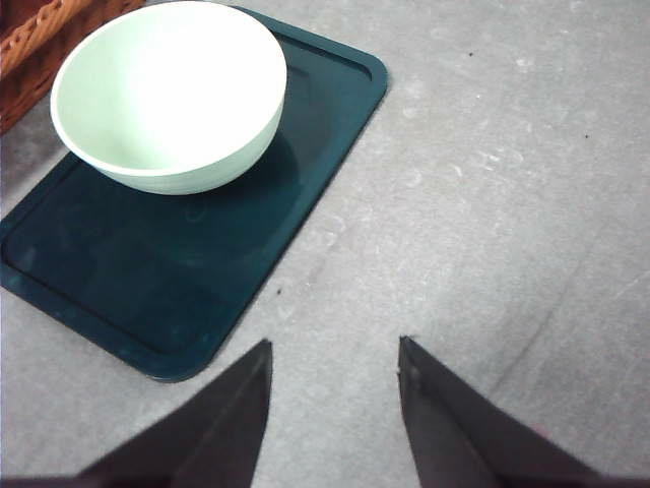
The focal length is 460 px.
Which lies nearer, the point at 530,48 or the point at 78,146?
the point at 78,146

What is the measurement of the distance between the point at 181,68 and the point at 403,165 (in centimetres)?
16.4

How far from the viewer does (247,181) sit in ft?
0.993

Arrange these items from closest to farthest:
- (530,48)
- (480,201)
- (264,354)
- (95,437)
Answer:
1. (264,354)
2. (95,437)
3. (480,201)
4. (530,48)

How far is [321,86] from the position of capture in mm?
340

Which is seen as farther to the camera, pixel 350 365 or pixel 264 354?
pixel 350 365

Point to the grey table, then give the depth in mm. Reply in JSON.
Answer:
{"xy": [508, 203], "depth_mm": 299}

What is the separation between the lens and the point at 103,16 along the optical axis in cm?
34.3

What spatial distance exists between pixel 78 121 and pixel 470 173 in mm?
243

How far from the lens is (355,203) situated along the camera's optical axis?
0.299 metres

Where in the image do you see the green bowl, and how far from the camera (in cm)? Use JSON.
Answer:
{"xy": [167, 97], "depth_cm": 31.4}

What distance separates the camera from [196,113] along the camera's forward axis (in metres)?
0.318

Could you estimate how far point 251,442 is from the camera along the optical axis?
0.331 ft

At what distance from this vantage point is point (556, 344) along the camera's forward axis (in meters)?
0.258

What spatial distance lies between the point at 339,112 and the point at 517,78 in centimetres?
13.9

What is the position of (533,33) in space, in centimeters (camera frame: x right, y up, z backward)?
(16.0, 16.8, -37.1)

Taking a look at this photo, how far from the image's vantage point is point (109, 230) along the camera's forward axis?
0.939 feet

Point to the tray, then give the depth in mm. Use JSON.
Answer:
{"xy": [122, 285], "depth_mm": 270}

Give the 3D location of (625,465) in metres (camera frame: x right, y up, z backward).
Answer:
(0.147, -0.112, -0.231)
